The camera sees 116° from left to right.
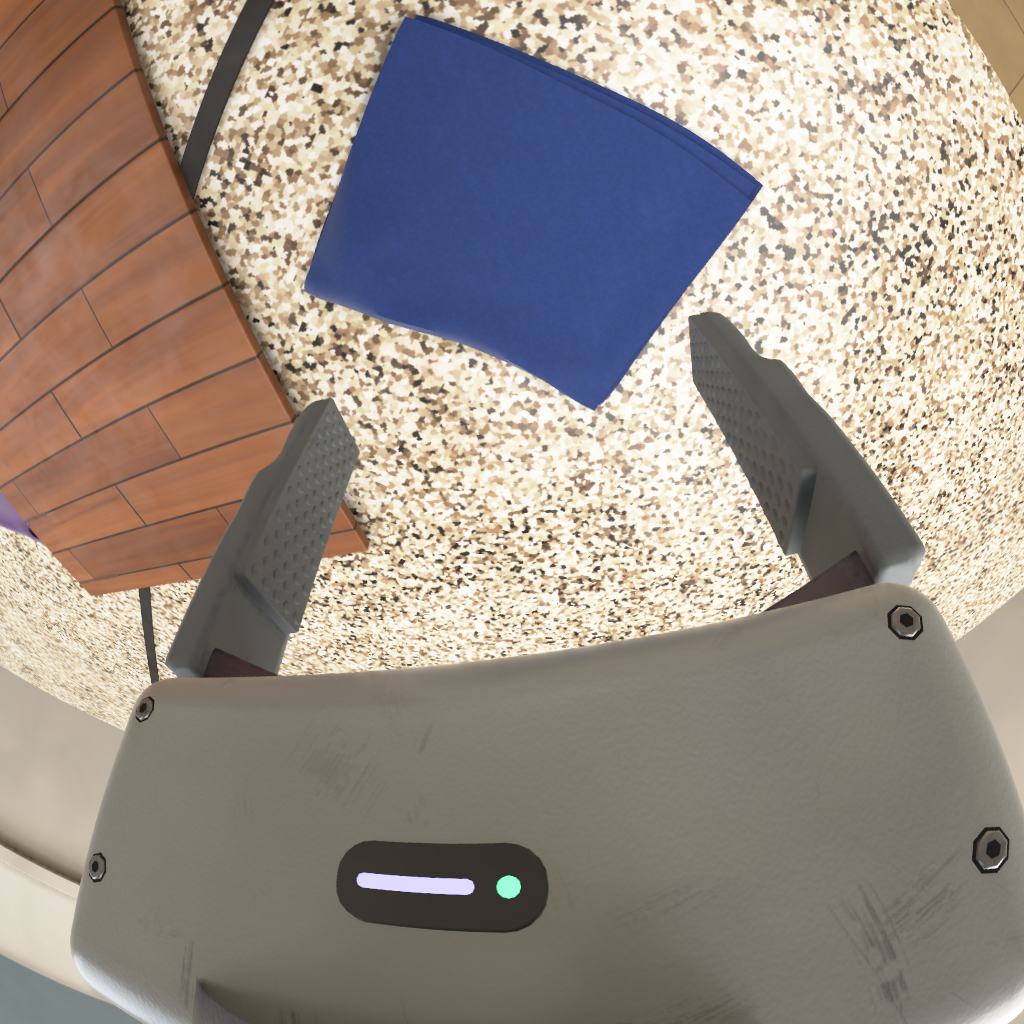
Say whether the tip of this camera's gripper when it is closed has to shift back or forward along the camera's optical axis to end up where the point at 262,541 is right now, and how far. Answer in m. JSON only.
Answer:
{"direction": "back", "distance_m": 0.041}

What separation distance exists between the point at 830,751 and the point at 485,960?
33mm

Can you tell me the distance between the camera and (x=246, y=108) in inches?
7.12

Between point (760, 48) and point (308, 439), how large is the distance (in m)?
0.285

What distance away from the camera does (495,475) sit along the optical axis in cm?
35.6

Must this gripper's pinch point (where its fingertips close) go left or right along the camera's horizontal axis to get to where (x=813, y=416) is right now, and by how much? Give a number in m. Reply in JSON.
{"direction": "right", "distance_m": 0.057}

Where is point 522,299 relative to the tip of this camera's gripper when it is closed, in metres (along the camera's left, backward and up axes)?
(-0.006, -0.123, 0.081)

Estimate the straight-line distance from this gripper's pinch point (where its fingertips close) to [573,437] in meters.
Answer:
0.197

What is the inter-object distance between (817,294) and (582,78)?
0.187 m

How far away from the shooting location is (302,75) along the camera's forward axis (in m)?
0.173

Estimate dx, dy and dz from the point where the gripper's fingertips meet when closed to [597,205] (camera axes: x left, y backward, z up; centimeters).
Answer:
(-4.5, -8.5, 12.2)

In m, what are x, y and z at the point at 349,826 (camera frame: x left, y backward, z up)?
(0.015, -0.039, -0.029)

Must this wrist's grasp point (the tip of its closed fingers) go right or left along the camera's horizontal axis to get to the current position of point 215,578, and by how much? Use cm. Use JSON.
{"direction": "left", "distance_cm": 6.1}

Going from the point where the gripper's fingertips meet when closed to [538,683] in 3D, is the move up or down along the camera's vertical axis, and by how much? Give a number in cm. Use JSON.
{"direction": "down", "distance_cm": 5.3}

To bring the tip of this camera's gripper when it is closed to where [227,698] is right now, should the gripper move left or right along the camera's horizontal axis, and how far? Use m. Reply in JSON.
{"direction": "left", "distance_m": 0.035}

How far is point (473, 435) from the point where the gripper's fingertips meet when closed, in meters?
0.193

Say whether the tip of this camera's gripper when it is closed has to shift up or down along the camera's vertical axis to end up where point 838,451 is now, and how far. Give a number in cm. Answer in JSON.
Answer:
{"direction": "down", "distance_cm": 2.6}

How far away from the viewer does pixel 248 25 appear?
0.145 meters

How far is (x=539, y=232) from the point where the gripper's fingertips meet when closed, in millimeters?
147

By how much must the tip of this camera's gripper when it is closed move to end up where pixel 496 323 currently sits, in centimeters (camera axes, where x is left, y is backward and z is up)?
(0.8, -12.9, 6.9)
